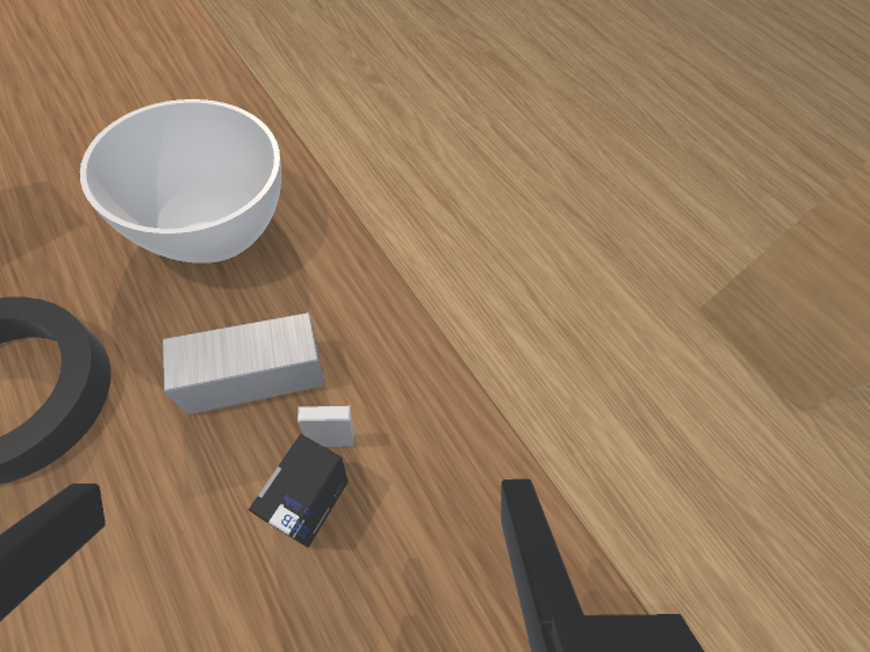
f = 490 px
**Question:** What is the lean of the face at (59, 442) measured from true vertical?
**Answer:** 0 degrees.

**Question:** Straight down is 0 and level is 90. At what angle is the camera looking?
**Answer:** 29 degrees.

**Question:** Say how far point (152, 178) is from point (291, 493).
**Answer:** 260 mm.

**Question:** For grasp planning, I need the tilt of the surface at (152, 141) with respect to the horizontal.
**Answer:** 75 degrees.

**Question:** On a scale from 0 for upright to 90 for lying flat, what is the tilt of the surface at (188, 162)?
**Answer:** 27 degrees.

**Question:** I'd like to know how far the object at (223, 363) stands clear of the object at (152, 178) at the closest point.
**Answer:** 55 mm.

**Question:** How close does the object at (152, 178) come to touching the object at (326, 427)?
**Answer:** 121 mm.

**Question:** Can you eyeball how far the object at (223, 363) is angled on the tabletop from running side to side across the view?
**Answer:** 16 degrees.

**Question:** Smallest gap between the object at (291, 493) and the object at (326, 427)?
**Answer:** 9 mm.

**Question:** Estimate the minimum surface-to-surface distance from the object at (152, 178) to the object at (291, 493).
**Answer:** 137 mm.

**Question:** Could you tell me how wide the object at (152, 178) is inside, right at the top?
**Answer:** 110 mm.

